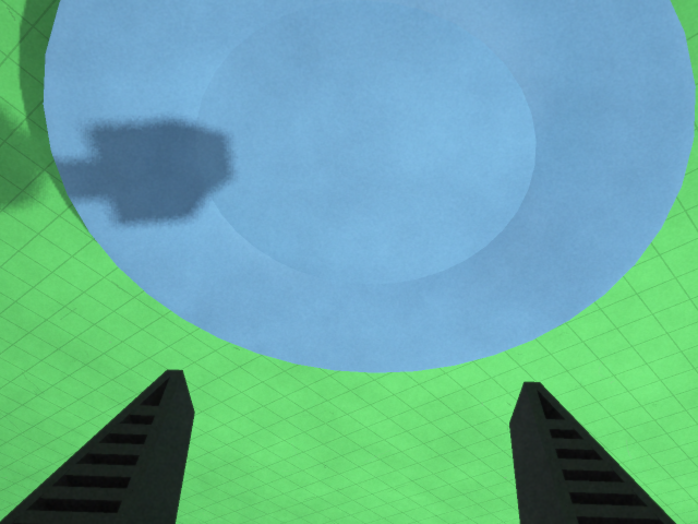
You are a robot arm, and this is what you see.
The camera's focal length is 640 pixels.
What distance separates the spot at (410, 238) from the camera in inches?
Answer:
8.7 in.
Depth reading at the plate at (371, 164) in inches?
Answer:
7.9 in.
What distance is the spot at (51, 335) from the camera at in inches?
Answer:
11.1 in.
